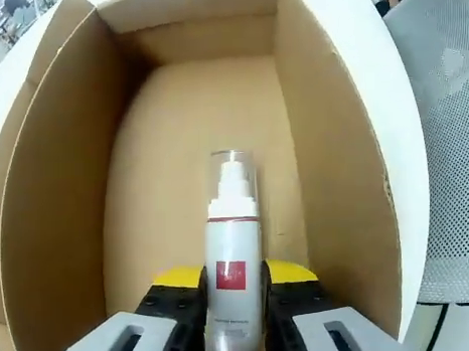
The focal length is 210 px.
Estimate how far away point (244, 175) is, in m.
0.128
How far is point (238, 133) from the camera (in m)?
0.156
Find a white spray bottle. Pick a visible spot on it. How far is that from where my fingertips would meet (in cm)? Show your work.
Where the fingertips would meet: at (224, 253), depth: about 12.4 cm
White spray bottle: at (233, 251), depth: about 10.4 cm
Ahead = object depth - fingertip depth = 10.4 - 12.4 = -2.0 cm
Right of the fingertips: about 0.5 cm
Down from the fingertips: about -0.9 cm
Total distance = sqrt(ahead^2 + right^2 + down^2) = sqrt((-2.0)^2 + 0.5^2 + (-0.9)^2) = 2.2 cm
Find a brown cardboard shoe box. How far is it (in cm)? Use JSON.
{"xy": [155, 78], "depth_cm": 18.4}
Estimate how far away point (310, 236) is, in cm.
12.2
